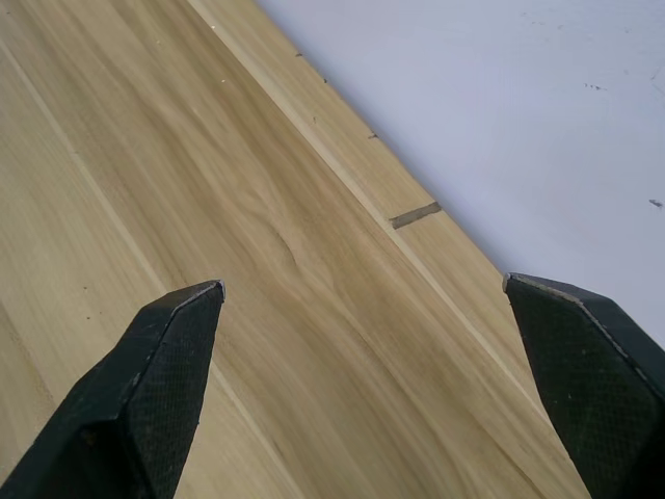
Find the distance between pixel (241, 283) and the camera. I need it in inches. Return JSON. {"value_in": 9.2}
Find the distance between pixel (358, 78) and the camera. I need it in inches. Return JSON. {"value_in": 14.1}
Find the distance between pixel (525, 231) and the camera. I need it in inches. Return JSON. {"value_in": 12.3}
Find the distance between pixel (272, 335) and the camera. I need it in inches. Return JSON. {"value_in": 8.8}
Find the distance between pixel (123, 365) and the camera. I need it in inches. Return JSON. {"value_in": 2.5}
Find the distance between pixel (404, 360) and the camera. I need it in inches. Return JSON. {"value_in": 9.2}
